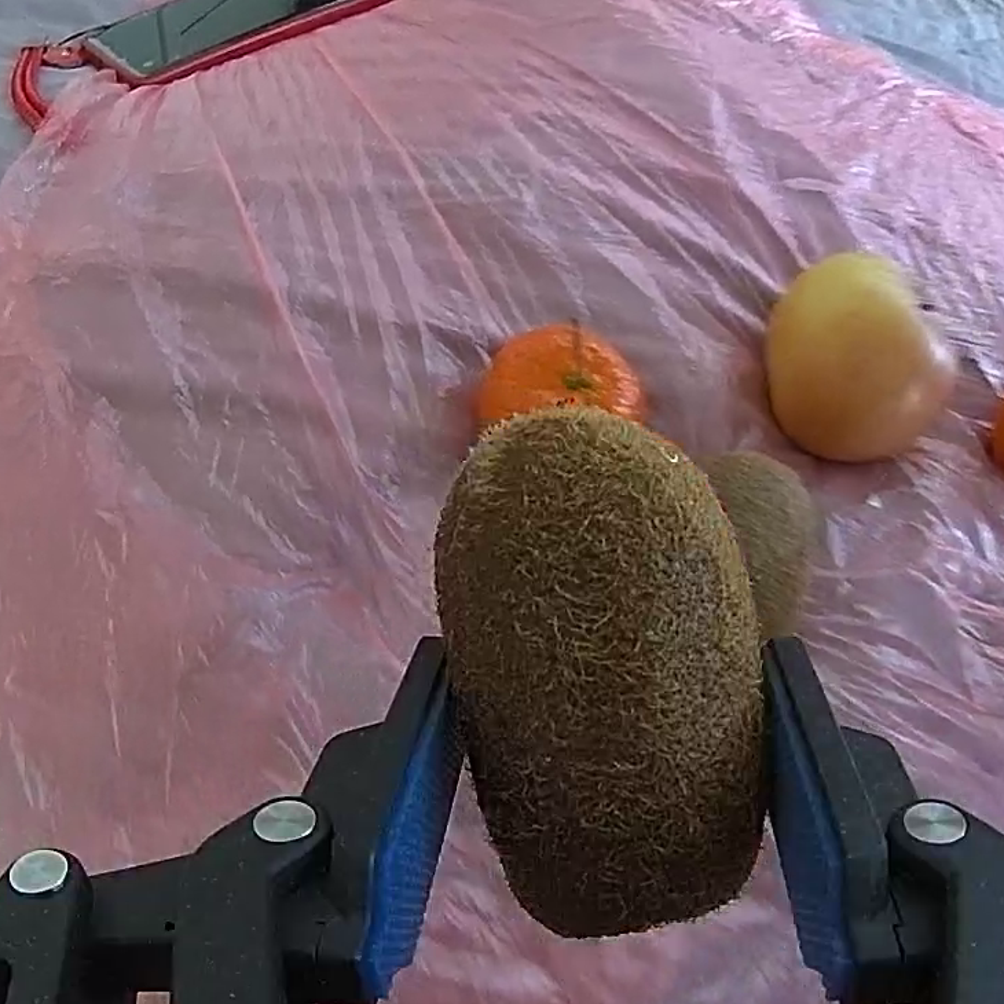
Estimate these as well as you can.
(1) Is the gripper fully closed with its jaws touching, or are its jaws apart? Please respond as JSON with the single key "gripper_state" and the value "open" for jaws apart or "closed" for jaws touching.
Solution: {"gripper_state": "open"}
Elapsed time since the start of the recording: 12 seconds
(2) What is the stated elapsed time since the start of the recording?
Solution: 12 seconds
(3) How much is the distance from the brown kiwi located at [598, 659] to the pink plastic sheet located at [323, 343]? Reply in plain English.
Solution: 170 mm
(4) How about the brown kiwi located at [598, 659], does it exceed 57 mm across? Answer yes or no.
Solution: No.
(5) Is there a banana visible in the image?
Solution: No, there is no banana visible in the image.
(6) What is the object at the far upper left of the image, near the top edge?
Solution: It is a flat, dark, reflective object with a red border and a red strap or cord at its corner.
